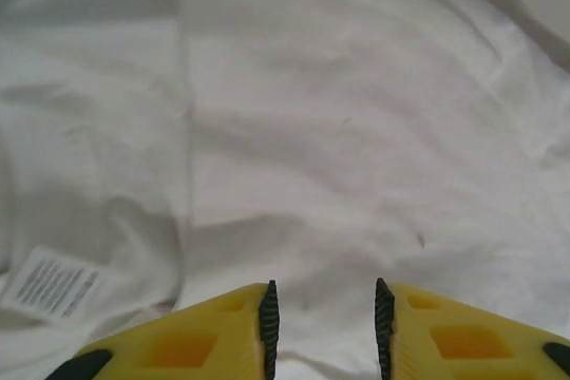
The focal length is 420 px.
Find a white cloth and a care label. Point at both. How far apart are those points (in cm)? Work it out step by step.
White cloth: at (240, 92), depth ≈ 14.5 cm
Care label: at (55, 286), depth ≈ 15.6 cm
Gap in the image plane ≈ 10.2 cm
Depth gap = 15.6 - 14.5 = 1.1 cm
Distance = sqrt(gap in the image plane^2 + depth gap^2) = sqrt(10.2^2 + 1.1^2) = 10.3 cm
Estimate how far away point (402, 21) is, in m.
0.136
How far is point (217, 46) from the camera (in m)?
0.136
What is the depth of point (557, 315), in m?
0.220
